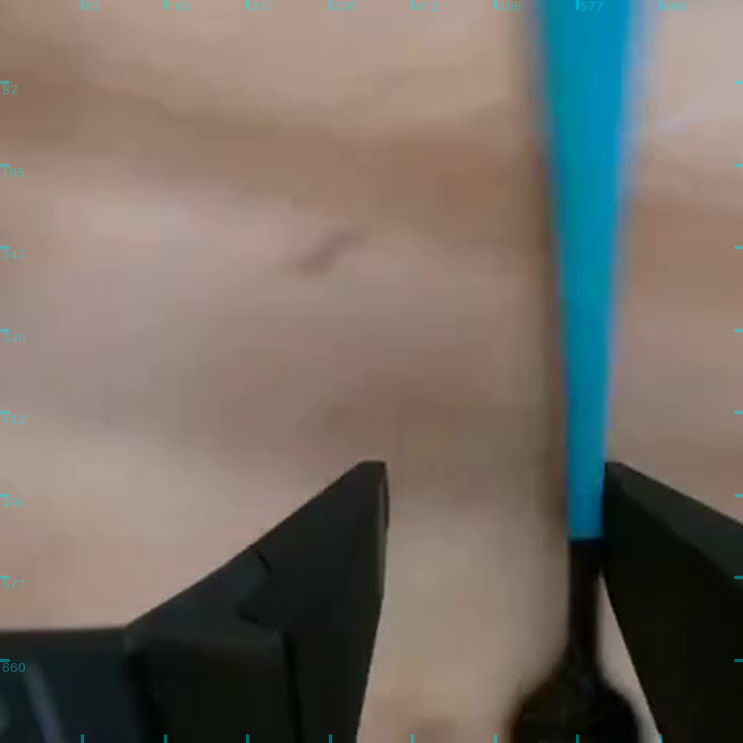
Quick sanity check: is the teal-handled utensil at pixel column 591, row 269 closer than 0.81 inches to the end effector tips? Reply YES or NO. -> NO
